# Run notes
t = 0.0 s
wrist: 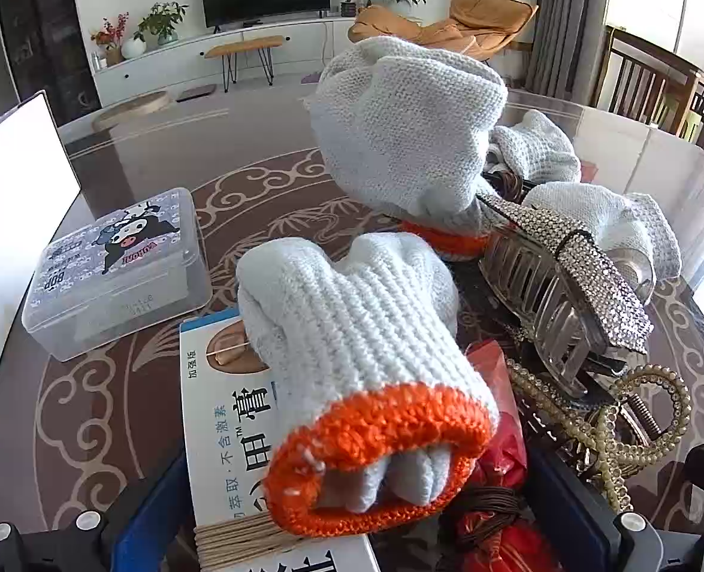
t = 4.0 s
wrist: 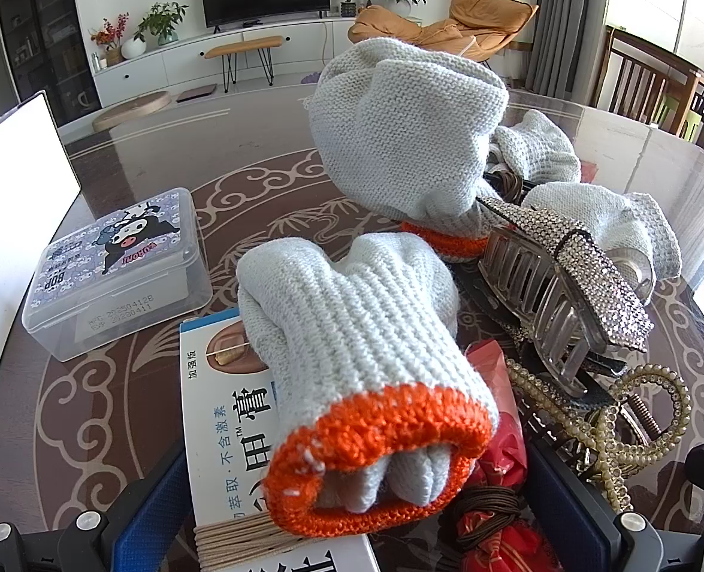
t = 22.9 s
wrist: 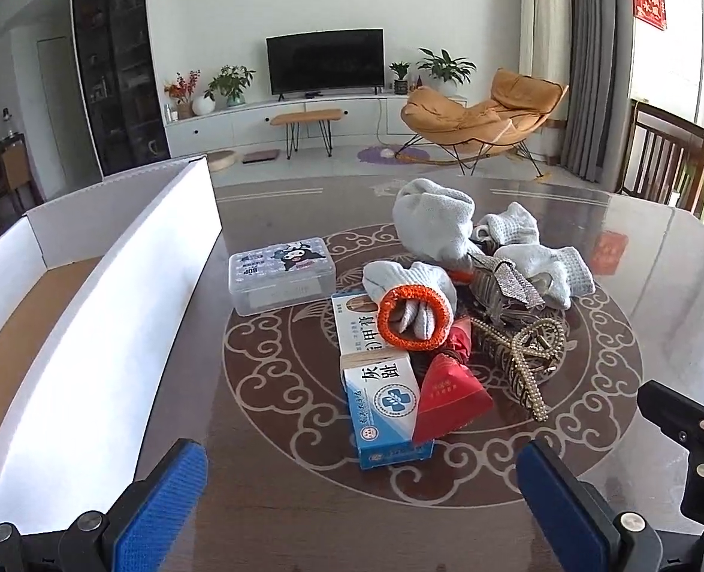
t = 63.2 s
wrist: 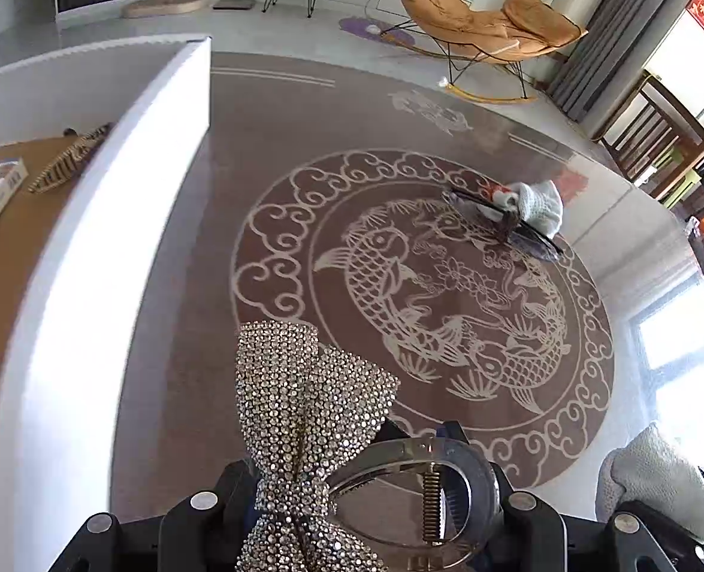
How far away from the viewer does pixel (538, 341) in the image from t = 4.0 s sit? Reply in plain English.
Along the camera's viewing axis, pixel (538, 341) in the image from t = 4.0 s is 10.4 cm out.

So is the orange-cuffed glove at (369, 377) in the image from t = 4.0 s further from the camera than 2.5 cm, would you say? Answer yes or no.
yes

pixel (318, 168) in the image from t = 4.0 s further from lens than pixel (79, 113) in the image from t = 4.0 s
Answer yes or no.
no

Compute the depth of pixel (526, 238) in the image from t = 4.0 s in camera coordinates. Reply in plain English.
Looking through the camera, pixel (526, 238) in the image from t = 4.0 s is about 11.8 cm away.

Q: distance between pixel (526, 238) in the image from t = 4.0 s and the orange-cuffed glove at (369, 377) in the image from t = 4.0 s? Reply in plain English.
The straight-line distance between pixel (526, 238) in the image from t = 4.0 s and the orange-cuffed glove at (369, 377) in the image from t = 4.0 s is 9.1 cm.

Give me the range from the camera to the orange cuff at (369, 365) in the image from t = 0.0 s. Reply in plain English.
The orange cuff at (369, 365) in the image from t = 0.0 s sits 5.6 cm from the camera.

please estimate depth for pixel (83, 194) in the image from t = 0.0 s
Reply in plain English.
Pixel (83, 194) in the image from t = 0.0 s sits 24.6 cm from the camera.

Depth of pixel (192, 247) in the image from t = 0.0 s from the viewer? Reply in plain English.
The estimated depth of pixel (192, 247) in the image from t = 0.0 s from the camera is 13.5 cm.

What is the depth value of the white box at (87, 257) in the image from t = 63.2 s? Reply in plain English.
From the lens, the white box at (87, 257) in the image from t = 63.2 s is about 13.9 cm away.

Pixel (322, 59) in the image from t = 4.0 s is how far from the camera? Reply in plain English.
The distance between the lens and pixel (322, 59) in the image from t = 4.0 s is 216.8 cm.

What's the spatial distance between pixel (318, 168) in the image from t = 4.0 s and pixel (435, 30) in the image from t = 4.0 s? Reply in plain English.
Pixel (435, 30) in the image from t = 4.0 s lies at a distance from pixel (318, 168) in the image from t = 4.0 s of about 156.0 cm.

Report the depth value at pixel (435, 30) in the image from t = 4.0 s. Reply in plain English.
The camera is separated from pixel (435, 30) in the image from t = 4.0 s by 131.2 cm.

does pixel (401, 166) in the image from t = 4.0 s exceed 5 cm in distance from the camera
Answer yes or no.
yes

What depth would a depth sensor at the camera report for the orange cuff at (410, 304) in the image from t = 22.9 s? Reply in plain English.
The distance between the lens and the orange cuff at (410, 304) in the image from t = 22.9 s is 21.6 cm.

